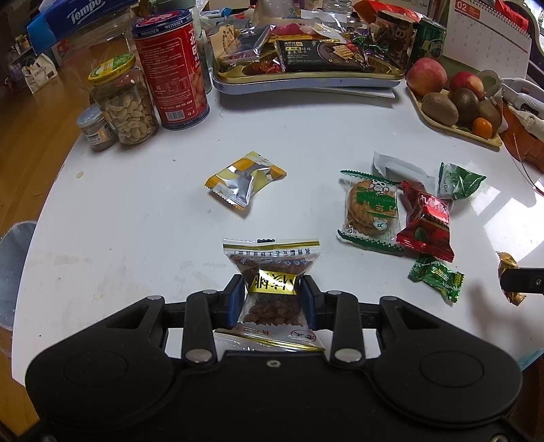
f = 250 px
1. how far is the green-and-white packet at 459,182 from the peanut jar at 124,102 in real life
Use cm. A rough figure will do.
40
2. Estimate how far from the lens the surface at 280,19 is. Use cm. A rough figure will do.
42
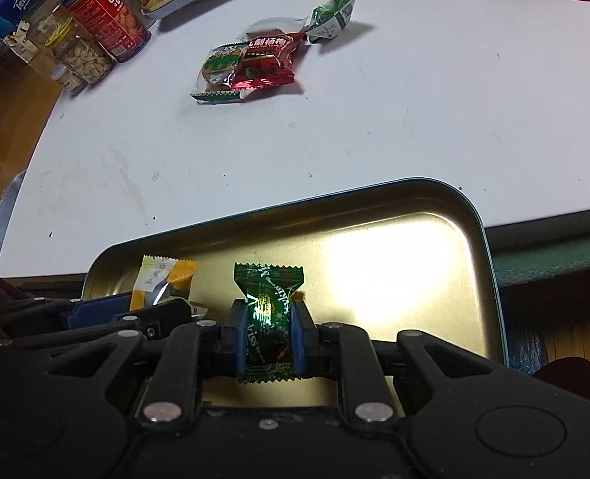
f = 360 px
3. how far is the green candy at 268,315 from the surface at 377,237 in real life
Use cm. A rough figure will do.
12
4. Estimate how far from the lens the tin at 475,233 is. Use cm. A rough figure will do.
18
